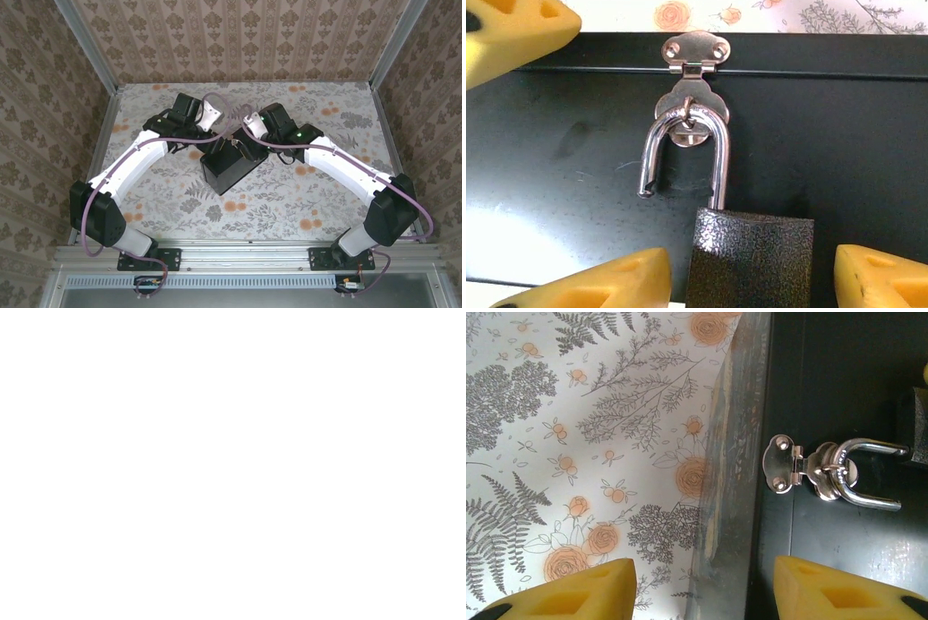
Tell me the end-effector-frame translation to the small silver hasp at [694, 51]. [cm]
Left by 1.8 cm, up by 4.7 cm, forward by 4.4 cm
Tell me the end-effector-frame translation to the padlock at [747, 260]. [cm]
Left by 0.1 cm, up by 1.1 cm, back by 0.9 cm
